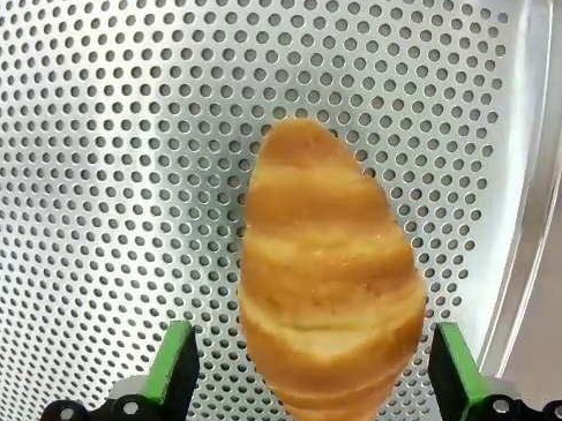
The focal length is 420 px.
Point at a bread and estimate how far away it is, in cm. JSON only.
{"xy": [332, 292], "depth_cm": 12.7}
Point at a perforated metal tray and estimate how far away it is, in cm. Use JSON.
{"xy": [122, 67], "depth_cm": 14.5}
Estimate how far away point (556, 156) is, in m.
0.15
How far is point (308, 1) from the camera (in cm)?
14.2
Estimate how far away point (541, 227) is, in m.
0.17
